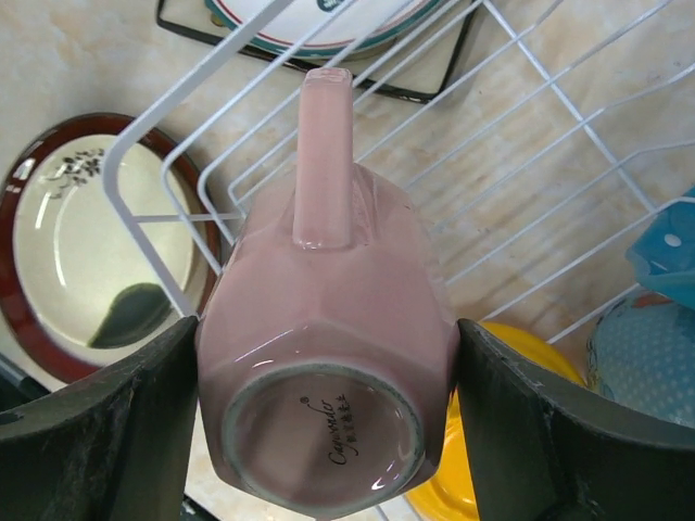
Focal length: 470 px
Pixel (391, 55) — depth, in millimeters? approx. 286 millimeters
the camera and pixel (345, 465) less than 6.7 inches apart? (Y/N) Y
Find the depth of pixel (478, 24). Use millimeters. approx. 290 millimeters
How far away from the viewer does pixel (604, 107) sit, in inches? approx. 11 inches
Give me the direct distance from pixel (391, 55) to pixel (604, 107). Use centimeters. approx. 13 centimeters
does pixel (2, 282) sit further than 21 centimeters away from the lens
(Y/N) Y
